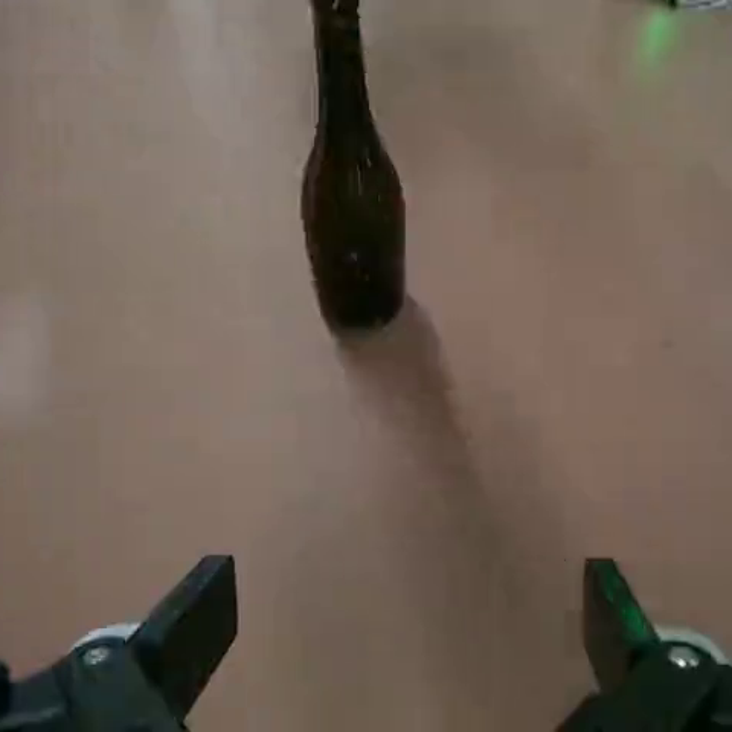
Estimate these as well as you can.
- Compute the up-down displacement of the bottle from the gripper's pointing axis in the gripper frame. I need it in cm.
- Up: 14.1 cm.
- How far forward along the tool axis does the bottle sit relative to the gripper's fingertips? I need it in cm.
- 31.4 cm.
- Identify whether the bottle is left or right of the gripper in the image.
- Left.
